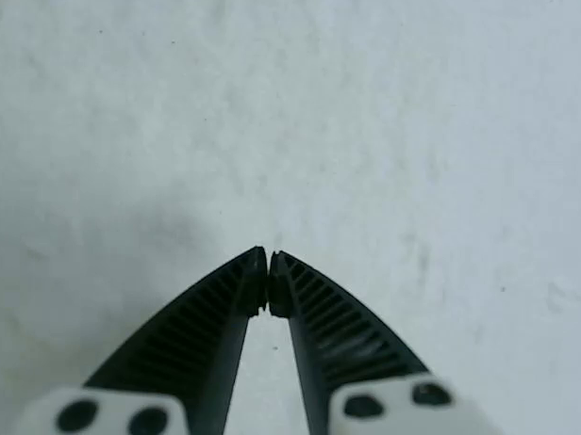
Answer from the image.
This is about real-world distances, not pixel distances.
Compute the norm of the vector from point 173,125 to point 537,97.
204 millimetres
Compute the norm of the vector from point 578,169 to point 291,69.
183 millimetres
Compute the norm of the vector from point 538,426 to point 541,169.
134 millimetres
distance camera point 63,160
143 millimetres
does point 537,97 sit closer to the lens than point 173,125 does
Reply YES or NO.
NO
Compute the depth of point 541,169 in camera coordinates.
238 millimetres
